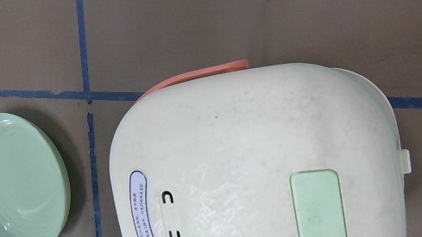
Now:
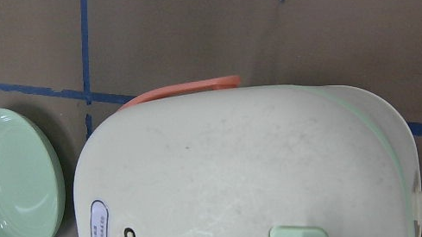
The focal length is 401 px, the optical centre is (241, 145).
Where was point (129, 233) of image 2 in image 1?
[166, 195]
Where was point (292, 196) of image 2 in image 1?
[308, 146]
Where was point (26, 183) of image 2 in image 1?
[28, 184]
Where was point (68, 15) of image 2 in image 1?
[65, 20]
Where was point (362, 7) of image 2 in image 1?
[340, 0]
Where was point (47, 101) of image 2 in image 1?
[46, 103]
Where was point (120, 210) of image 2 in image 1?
[157, 177]
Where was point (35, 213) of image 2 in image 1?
[40, 212]
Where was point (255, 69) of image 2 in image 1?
[249, 59]
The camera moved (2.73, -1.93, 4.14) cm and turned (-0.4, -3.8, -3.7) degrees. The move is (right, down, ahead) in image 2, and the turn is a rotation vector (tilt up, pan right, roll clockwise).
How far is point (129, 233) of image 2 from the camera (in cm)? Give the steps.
In image 1: (166, 195)
Lens distortion: small
Corrected for the turn = (166, 195) rotated by (0.4, 3.8, 3.7) degrees = (190, 188)
Disparity in x = 190 - 129 = 61 px
Pixels from centre = 190 - 241 = -51 px
Depth = (focal length * move right - pixels from centre * move ahead) / disparity = (401 * 2.73 - (-51) * 4.14) / 61 = (1094.73 - (-211.14)) / 61 = 1305.87 / 61 = 21.4 cm
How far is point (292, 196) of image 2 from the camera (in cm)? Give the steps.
In image 1: (308, 146)
Lens distortion: small
Corrected for the turn = (308, 146) rotated by (0.4, 3.8, 3.7) degrees = (336, 148)
Disparity in y = 148 - 196 = -48 px
Pixels from centre = 148 - 145 = 3 px
Depth = (focal length * move down - pixels from centre * move ahead) / disparity = (401 * (-1.93) - 3 * 4.14) / (-48) = (-773.93 - 12.42) / (-48) = -786.35 / (-48) = 16.4 cm
